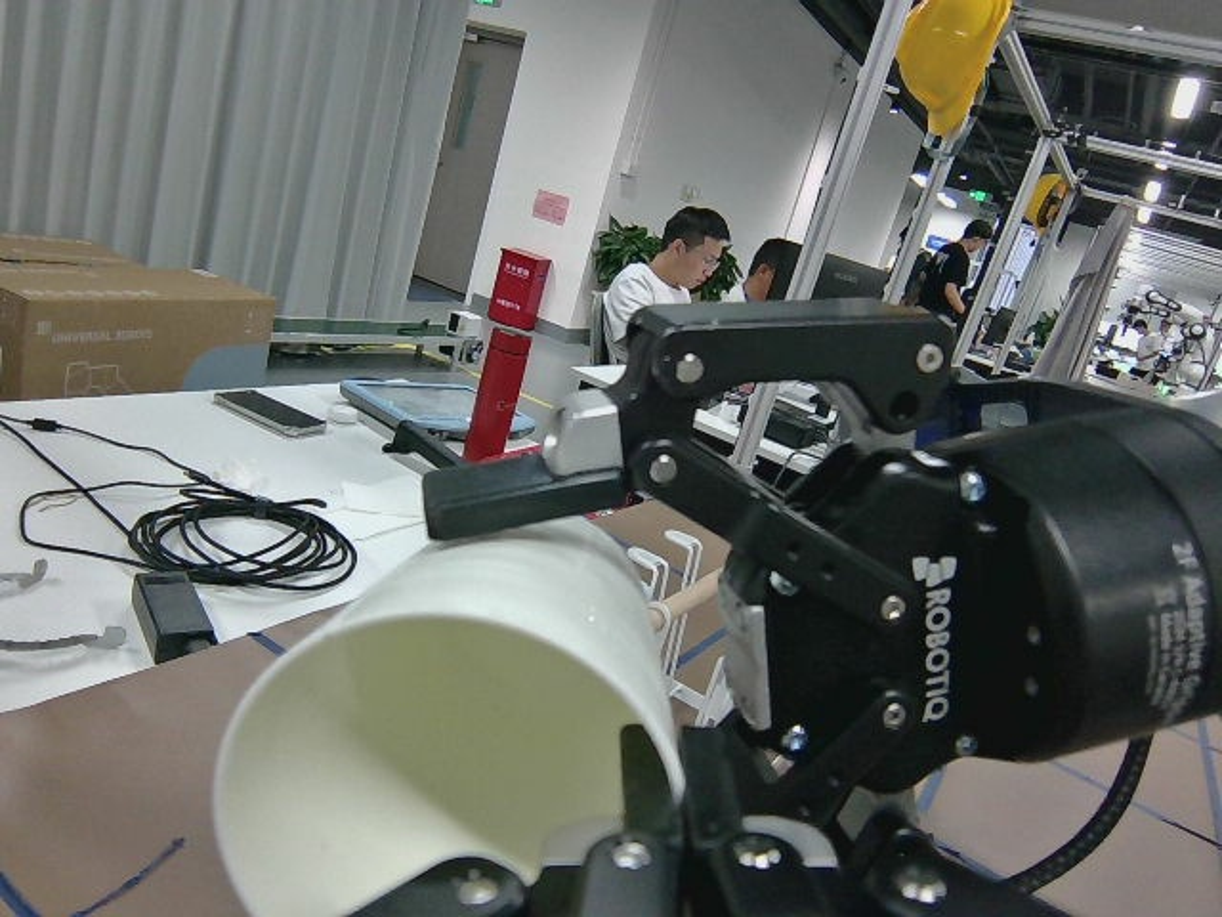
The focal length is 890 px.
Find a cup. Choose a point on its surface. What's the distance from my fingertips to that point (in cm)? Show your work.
Where the fingertips would meet: pixel (684, 779), depth: about 16.0 cm
Cup: pixel (447, 717), depth: about 19.7 cm
Forward = object depth - fingertip depth = 19.7 - 16.0 = 3.7 cm
Right of the fingertips: about -5.0 cm
Down from the fingertips: about -0.1 cm
Straight-line distance = sqrt(forward^2 + right^2 + down^2) = sqrt(3.7^2 + (-5.0)^2 + (-0.1)^2) = 6.2 cm
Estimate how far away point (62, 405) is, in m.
1.171
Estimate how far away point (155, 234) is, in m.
3.577
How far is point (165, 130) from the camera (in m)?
3.449
